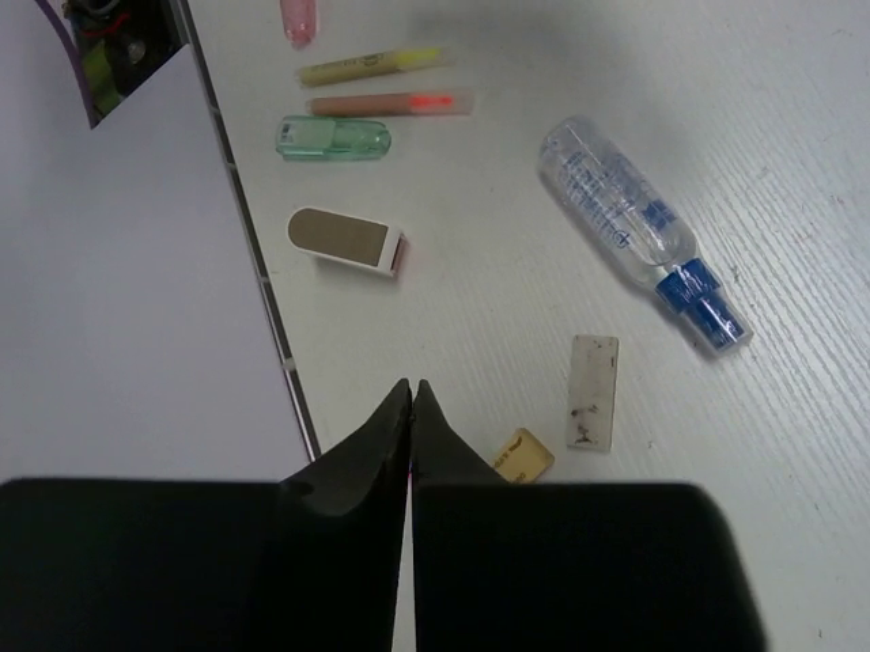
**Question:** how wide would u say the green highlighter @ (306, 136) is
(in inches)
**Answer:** 1.0 inches.

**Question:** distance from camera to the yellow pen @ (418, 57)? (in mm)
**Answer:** 323 millimetres.

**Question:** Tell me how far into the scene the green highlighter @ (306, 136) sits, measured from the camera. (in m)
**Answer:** 0.346 metres.

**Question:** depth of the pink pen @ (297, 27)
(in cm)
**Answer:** 36.7 centimetres.

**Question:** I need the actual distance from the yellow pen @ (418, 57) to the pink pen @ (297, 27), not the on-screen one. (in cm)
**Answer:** 10.6 centimetres.

